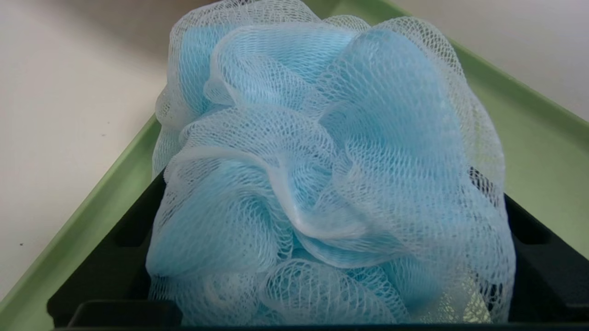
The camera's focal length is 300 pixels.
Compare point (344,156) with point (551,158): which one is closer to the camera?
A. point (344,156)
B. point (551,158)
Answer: A
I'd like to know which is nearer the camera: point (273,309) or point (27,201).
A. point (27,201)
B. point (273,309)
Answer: B
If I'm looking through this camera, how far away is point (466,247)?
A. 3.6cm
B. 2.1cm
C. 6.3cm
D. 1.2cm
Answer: C
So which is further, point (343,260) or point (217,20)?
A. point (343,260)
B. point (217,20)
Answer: B
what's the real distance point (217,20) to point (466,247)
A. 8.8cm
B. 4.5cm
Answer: A
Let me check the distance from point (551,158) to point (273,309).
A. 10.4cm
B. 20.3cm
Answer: B
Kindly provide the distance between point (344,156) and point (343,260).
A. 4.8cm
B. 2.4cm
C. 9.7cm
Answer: B
